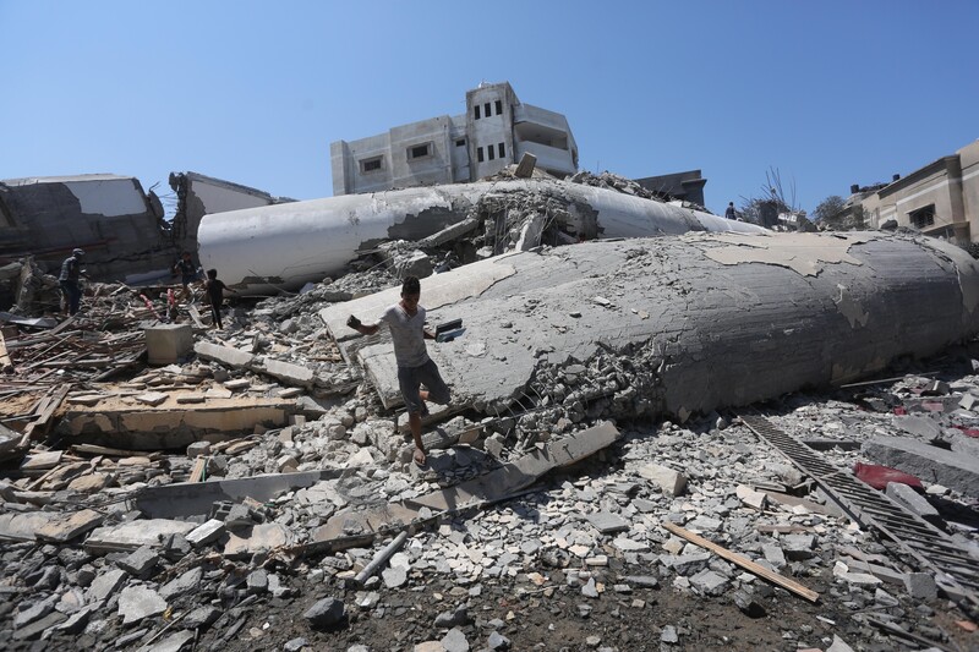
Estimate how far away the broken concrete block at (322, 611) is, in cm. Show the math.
Opposite edges: (304, 614), (345, 614)
Actual size ≈ 19.2 cm
Size in the image = 345 − 304 = 41 px
Focal length ≈ 520 px
Depth = focal length × actual size / size in the image = 520 × 19.2 / 41 = 243.5 cm
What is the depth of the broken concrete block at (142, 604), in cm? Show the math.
Opposite edges: (118, 604), (167, 604)
Actual size ≈ 24.4 cm
Size in the image = 167 − 118 = 49 px
Depth = focal length × actual size / size in the image = 520 × 24.4 / 49 = 258.9 cm
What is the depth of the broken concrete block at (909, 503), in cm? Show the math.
Opposite edges: (886, 484), (939, 516)
Actual size ≈ 39.5 cm
Size in the image = √((939 − 886)² + (516 − 484)²) = 62 px
Depth = focal length × actual size / size in the image = 520 × 39.5 / 62 = 331.3 cm
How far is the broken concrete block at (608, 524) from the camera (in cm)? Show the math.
Opposite edges: (589, 522), (628, 523)
Actual size ≈ 24.0 cm
Size in the image = √((628 − 589)² + (523 − 522)²) = 39 px
Depth = focal length × actual size / size in the image = 520 × 24.0 / 39 = 320.0 cm
